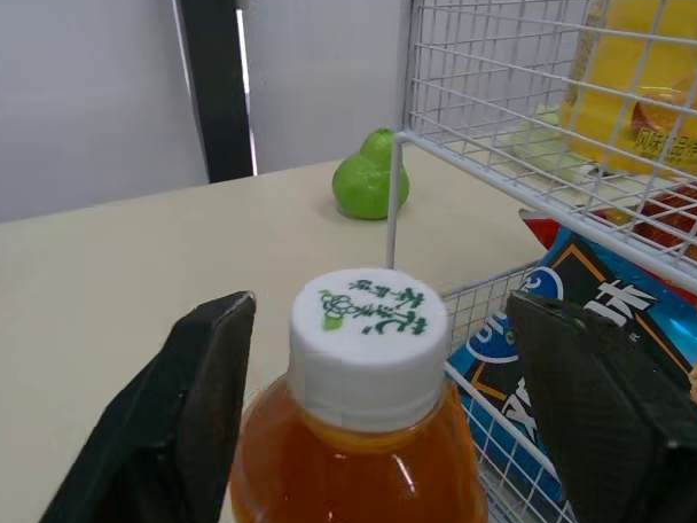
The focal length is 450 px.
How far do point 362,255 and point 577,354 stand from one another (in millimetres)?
317

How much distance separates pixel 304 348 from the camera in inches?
2.91

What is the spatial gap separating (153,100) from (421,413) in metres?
0.634

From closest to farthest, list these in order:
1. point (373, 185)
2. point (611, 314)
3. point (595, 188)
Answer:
point (595, 188) → point (611, 314) → point (373, 185)

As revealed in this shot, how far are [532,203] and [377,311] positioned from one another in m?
0.082

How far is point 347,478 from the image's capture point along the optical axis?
0.269 feet

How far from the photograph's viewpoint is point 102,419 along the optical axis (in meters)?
0.064

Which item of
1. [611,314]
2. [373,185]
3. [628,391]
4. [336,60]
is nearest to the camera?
[628,391]

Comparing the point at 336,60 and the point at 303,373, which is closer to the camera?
the point at 303,373

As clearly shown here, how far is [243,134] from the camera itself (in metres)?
0.659

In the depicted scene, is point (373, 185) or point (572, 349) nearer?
point (572, 349)

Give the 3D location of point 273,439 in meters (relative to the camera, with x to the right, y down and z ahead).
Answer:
(-0.016, 0.037, 0.093)

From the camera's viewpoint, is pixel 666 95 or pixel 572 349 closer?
pixel 572 349

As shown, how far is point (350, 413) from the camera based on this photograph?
7.3cm

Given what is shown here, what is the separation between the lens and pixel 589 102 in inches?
6.06

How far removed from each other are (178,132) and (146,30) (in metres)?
0.132

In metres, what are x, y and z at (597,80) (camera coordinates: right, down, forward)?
(0.085, -0.061, 0.153)

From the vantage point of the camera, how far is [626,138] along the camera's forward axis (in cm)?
14.7

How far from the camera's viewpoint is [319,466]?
0.084m

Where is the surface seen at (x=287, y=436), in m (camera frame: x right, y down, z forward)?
(-0.012, 0.035, 0.091)

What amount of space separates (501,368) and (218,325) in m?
0.151

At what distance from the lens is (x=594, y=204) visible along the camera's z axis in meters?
0.129

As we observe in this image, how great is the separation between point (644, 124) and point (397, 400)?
0.425ft
